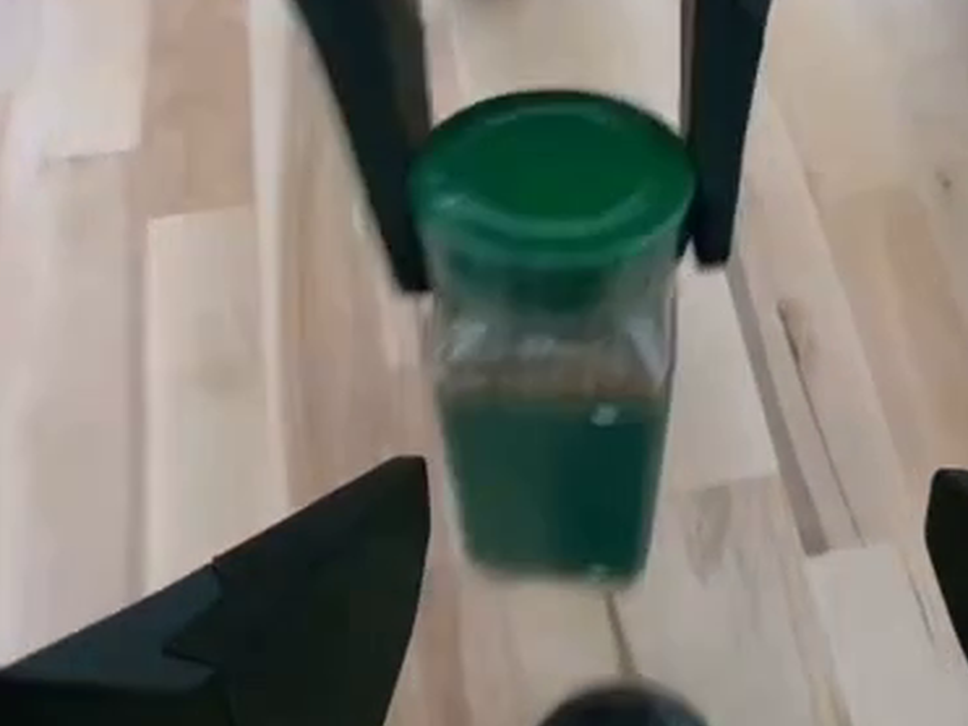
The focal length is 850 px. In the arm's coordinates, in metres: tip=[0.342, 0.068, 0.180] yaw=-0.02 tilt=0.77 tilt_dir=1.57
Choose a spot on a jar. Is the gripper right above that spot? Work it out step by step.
Jar: at (549, 374)
Spot straight below the gripper: (644, 639)
Error right in the picture ~ -0.019 m
Error up in the picture ~ 0.022 m
Picture right, in the arm's axes = (cos(yaw), sin(yaw)) = (cos(-0.02), sin(-0.02)) = (1.000, -0.020)
Picture up, in the arm's axes = (-sin(yaw), cos(yaw)) = (0.020, 1.000)
Move = error right * picture right + error up * picture up = -0.019 * (1.000, -0.020) + 0.022 * (0.020, 1.000) = (-0.019, 0.022) m
Goal = tip + move = (0.342, 0.068) + (-0.019, 0.022) = (0.323, 0.090) m
Distance to move = sqrt((-0.019)**2 + 0.022**2) = 0.029 m
Lined up (within 0.02 m)? 0.029 >= 0.02, so no
